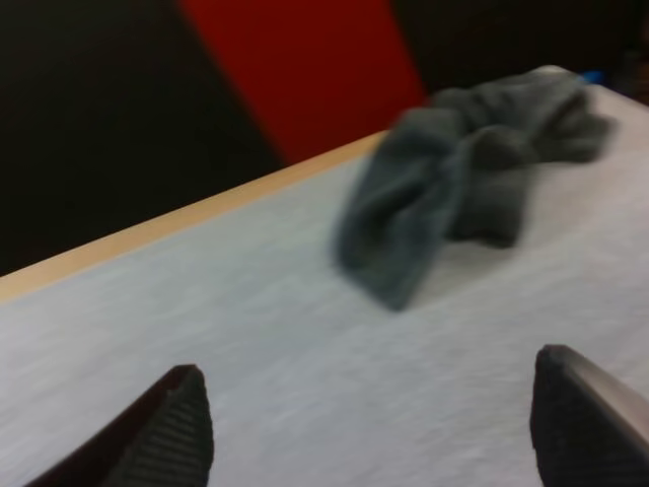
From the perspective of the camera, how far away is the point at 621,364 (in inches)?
18.98

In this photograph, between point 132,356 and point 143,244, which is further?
point 143,244

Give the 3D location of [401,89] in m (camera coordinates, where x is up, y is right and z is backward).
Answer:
(0.306, 0.119, -1.153)

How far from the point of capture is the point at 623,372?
476 millimetres

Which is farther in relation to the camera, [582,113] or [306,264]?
[582,113]

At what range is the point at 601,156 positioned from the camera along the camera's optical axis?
70.2 cm

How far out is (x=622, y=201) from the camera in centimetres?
63.5

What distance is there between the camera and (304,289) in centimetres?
59.0

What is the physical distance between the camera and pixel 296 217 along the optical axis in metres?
0.68

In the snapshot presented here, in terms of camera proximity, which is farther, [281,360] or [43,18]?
[43,18]

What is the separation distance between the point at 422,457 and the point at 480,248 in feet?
0.78

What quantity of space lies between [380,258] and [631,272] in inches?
8.81

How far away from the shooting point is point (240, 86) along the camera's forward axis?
1.00m

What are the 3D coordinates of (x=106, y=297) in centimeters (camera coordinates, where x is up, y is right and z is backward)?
(-4.3, -22.8, -61.6)

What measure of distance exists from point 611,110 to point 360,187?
0.35 metres

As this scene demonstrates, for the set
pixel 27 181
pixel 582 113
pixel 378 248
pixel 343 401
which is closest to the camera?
pixel 343 401

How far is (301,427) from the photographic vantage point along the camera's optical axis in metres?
0.47

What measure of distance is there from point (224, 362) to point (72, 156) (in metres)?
0.55

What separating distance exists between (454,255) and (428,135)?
14.5 cm

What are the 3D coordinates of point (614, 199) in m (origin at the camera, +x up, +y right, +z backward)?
(0.057, 0.284, -0.640)

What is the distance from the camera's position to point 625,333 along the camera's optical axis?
0.51 meters

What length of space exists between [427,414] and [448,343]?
2.87 inches

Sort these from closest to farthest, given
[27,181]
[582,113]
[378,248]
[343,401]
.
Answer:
1. [343,401]
2. [378,248]
3. [582,113]
4. [27,181]
